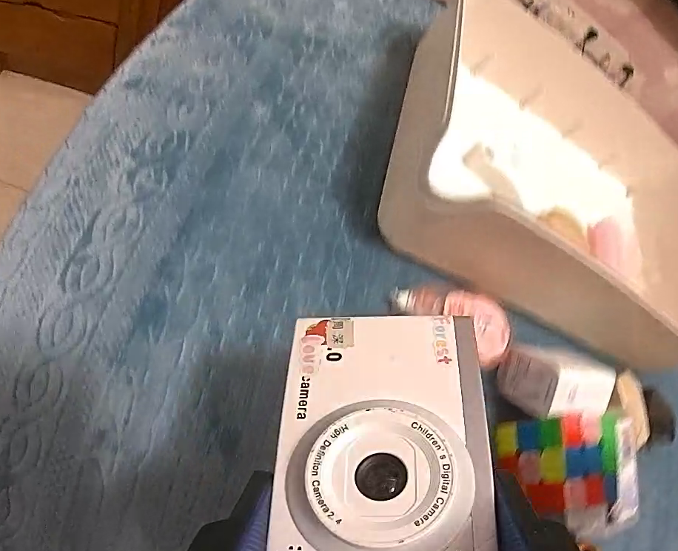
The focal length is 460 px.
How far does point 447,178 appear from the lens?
319 mm

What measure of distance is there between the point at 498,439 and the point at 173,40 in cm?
34.2

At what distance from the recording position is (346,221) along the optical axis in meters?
0.270

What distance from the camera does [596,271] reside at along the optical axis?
22.4cm

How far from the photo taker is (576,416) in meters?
0.229

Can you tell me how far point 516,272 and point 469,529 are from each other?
0.632 ft

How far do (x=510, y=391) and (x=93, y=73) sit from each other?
3.461ft

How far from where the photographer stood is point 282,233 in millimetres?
249

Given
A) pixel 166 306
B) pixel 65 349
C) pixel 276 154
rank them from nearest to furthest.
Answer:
pixel 65 349, pixel 166 306, pixel 276 154

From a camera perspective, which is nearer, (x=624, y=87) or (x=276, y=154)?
(x=276, y=154)

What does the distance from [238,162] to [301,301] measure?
91mm

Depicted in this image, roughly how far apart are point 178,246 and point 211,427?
92 mm

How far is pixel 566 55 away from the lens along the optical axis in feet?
1.099

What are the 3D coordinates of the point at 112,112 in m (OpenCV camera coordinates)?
(-0.135, -0.103, 0.236)

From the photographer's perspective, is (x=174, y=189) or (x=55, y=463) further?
(x=174, y=189)

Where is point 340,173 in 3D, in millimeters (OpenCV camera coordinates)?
(0, -64, 282)

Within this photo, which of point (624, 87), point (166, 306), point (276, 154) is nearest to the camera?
point (166, 306)

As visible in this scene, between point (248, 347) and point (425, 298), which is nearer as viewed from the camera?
point (248, 347)

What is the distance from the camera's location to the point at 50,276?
0.190m

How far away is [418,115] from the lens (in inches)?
11.05

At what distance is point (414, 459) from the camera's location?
91 mm

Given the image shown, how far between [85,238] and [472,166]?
0.897 ft

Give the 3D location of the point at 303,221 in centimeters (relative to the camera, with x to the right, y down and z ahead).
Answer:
(-2.0, -3.1, 25.8)
